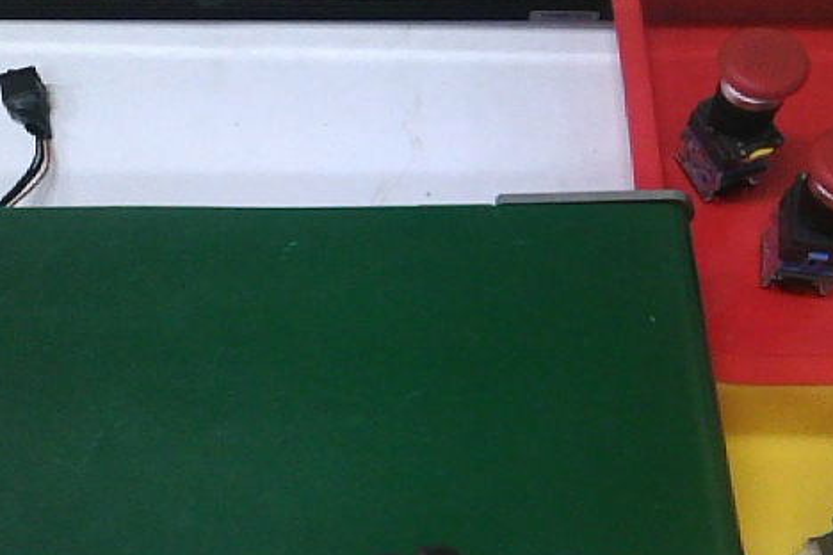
(1) At what distance from the camera does the red button near (762,61) appear? Tell me briefly.
Solution: 37.4 centimetres or so.
(2) I'm wondering whether the red button near (762,61) is less wide than 2 centimetres. Reply YES or NO.
Solution: NO
